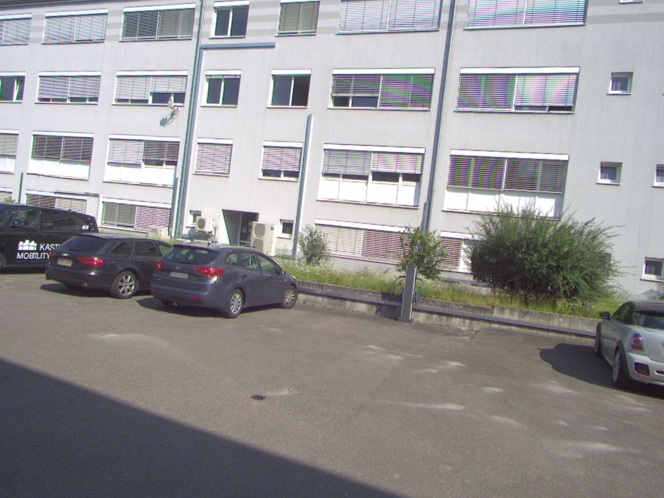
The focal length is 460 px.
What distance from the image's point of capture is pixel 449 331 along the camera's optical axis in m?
11.6

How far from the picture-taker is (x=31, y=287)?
10954 millimetres

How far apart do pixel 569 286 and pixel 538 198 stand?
6.02m

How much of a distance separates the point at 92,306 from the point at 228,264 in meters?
2.77

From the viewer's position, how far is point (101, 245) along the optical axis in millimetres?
10309

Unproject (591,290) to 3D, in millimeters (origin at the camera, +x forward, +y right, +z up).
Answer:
(12206, 6940, -1055)

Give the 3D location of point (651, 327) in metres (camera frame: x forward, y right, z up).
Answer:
(7.14, 5.01, -1.19)

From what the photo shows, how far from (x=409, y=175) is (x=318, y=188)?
16.2ft

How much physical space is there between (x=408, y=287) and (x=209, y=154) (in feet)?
43.0

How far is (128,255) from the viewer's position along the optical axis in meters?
10.8

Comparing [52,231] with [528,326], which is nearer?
[528,326]

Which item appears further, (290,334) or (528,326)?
(528,326)

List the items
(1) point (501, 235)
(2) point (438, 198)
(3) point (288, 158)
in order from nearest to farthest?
(1) point (501, 235) → (2) point (438, 198) → (3) point (288, 158)

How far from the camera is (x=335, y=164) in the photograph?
19.5 m

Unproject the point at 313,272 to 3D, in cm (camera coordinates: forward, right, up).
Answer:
(1437, -56, -71)

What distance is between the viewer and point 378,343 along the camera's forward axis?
882 cm

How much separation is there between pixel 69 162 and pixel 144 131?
5.05 meters

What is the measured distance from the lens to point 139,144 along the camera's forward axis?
2281cm

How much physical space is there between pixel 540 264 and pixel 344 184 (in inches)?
373

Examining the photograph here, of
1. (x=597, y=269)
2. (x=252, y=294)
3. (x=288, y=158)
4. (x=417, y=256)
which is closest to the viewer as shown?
(x=252, y=294)

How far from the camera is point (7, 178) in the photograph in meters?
25.5

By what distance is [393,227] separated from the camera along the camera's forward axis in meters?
18.4
